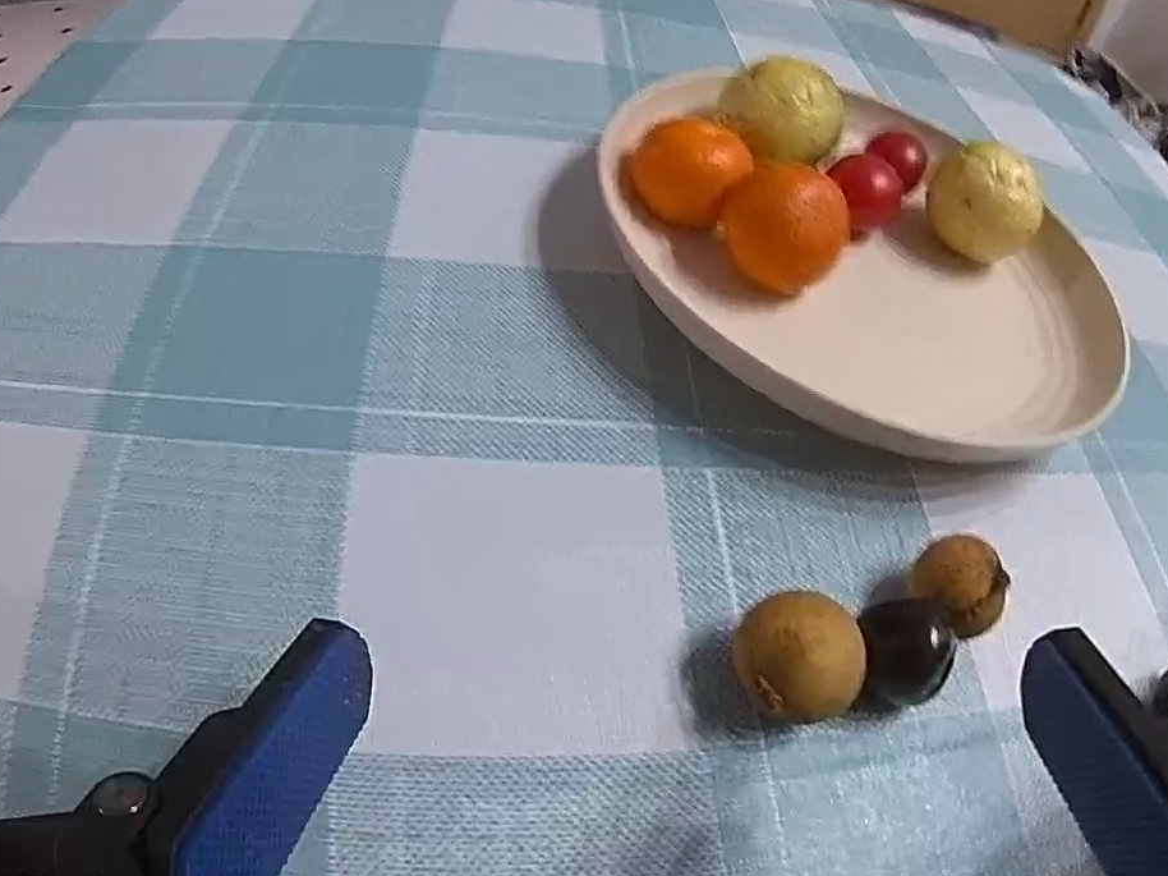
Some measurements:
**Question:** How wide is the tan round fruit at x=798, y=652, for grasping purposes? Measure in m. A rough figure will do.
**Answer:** 0.03 m

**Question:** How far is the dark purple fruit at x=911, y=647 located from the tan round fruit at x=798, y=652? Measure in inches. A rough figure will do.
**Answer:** 1 in

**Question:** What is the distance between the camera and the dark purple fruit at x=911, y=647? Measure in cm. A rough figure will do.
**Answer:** 16 cm

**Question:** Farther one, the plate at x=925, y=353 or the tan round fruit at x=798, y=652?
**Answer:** the plate

